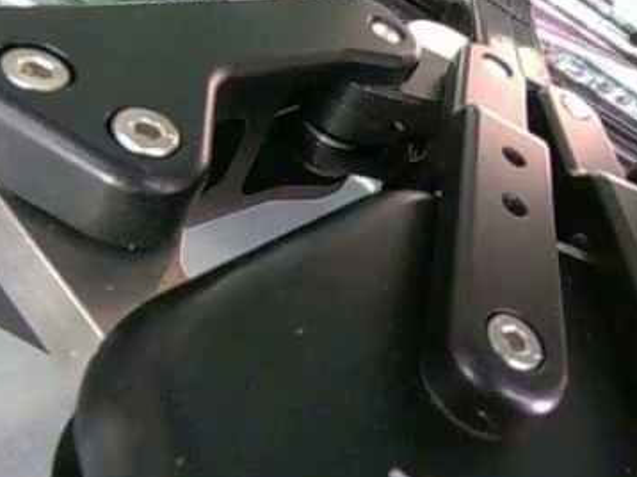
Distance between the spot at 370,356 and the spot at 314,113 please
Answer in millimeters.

52 millimeters

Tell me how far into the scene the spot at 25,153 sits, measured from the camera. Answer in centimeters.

7.1 centimeters

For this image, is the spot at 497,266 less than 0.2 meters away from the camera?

yep

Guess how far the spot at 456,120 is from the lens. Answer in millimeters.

94 millimeters

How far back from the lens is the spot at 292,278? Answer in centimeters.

6.7 centimeters

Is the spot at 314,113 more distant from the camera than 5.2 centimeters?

yep

